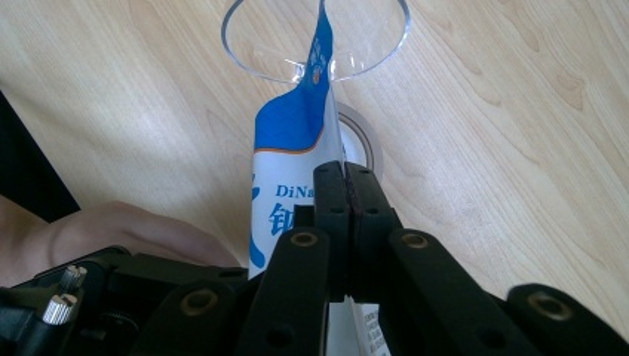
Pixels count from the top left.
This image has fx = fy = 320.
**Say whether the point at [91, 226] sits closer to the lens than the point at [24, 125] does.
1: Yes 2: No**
1

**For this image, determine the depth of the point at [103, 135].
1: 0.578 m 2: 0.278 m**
2

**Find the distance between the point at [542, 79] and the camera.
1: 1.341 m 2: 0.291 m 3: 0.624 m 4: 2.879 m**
2

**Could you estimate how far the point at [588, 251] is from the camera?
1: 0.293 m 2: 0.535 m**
1

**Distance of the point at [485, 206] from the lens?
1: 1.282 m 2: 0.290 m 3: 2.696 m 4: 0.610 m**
2

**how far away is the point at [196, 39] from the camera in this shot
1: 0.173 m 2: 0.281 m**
2

